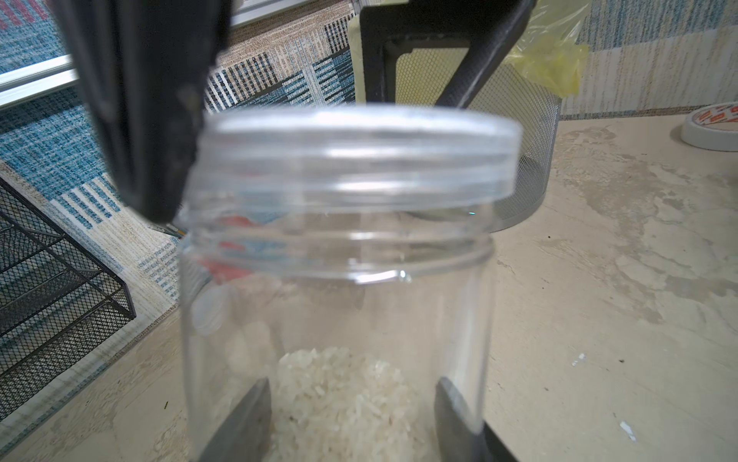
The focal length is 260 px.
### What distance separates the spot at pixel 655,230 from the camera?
28.5 cm

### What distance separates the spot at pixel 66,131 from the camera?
39.4 cm

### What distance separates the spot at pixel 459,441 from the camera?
7.2 cm

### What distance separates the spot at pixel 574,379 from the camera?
21.7 cm

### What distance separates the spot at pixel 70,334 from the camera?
43.8 cm

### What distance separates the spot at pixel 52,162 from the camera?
39.1 cm

